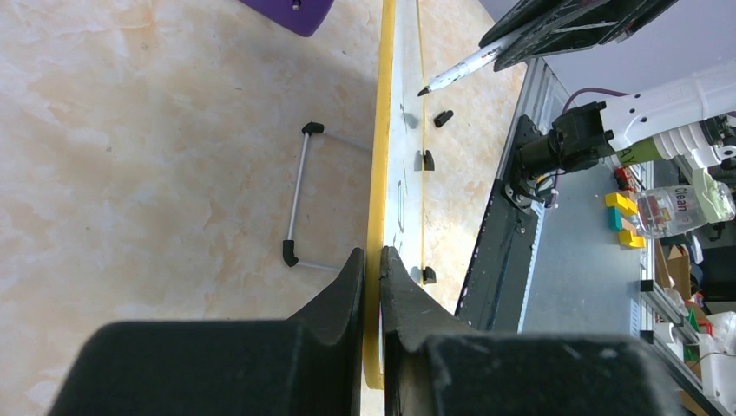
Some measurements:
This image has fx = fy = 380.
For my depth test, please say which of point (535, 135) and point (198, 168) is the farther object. Point (535, 135).
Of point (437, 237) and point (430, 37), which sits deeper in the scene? Point (430, 37).
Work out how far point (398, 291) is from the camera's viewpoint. It's about 9.7 cm away.
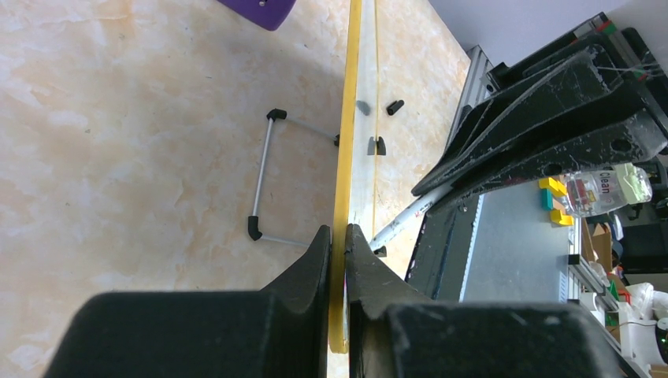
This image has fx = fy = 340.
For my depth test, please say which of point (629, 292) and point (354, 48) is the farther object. Point (629, 292).
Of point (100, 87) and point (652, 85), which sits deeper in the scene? Point (100, 87).
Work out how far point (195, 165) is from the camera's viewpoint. It's about 33.5 cm away.
